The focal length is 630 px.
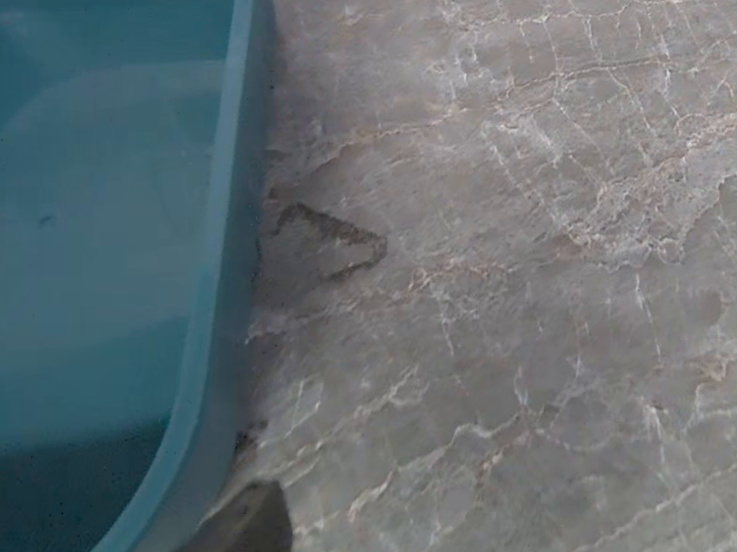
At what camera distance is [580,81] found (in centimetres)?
25.6

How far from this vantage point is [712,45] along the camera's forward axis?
25.3 cm

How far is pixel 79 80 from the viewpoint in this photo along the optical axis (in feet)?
0.919

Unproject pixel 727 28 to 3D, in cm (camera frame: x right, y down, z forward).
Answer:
(16.8, -10.8, 25.5)

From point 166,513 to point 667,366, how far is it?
6.01 inches

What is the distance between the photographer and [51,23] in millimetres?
291

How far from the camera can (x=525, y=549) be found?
204 mm

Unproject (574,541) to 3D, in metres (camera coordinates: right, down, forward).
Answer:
(0.065, 0.077, 0.201)

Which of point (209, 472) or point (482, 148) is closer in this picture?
point (209, 472)

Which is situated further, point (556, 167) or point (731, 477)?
point (556, 167)

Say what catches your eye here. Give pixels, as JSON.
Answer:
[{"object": "dark teal rounded plastic tub", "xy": [232, 56]}]

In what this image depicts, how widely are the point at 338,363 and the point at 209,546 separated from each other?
0.140 meters

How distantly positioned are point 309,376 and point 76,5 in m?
0.180

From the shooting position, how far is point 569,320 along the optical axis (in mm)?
223

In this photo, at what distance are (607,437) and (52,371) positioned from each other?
178mm

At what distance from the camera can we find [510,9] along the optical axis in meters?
0.274

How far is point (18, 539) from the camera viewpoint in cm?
22.7

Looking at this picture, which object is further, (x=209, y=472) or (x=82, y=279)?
(x=82, y=279)
